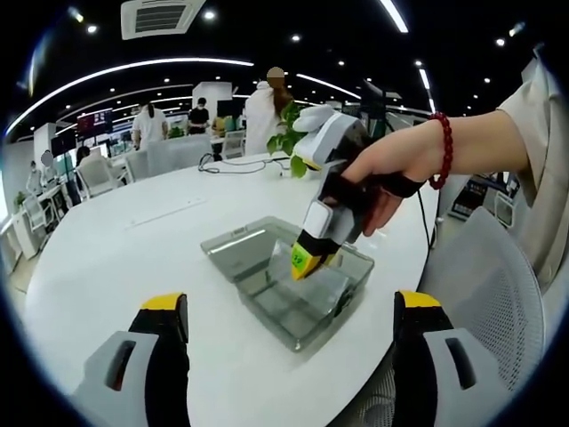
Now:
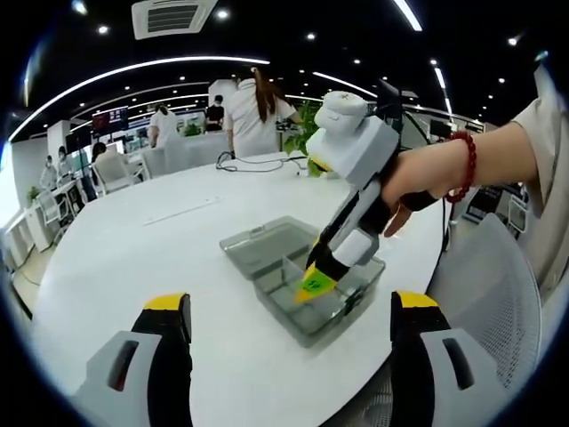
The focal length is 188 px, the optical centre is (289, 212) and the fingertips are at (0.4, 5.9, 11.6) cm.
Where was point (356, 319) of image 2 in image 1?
[345, 321]
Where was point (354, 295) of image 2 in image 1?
[343, 296]
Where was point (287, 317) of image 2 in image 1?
[274, 321]
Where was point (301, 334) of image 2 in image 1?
[290, 338]
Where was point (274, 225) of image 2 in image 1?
[256, 225]
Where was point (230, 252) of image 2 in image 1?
[212, 254]
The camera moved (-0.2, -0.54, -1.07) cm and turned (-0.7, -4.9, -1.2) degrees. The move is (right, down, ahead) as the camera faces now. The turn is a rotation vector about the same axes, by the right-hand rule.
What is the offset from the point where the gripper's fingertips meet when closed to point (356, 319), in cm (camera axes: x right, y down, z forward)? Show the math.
In image 1: (345, 321)
Lens distortion: too large to triangulate
Depth by eye: about 21.0 cm
Right of the camera: about 8.9 cm
Down from the camera: about 14.3 cm
Offset = (right, down, depth) - fingertips = (8.9, 14.3, 21.0) - (0.4, 5.9, 11.6) = (8.5, 8.4, 9.4) cm
Would the fingertips close on that exact spot? no
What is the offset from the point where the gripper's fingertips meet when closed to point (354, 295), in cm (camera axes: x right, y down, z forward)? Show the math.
In image 1: (343, 296)
Lens distortion: too large to triangulate
Depth by eye: about 19.8 cm
Right of the camera: about 7.7 cm
Down from the camera: about 9.9 cm
Offset = (right, down, depth) - fingertips = (7.7, 9.9, 19.8) - (0.4, 5.9, 11.6) = (7.3, 4.0, 8.2) cm
Would the fingertips close on that exact spot? no
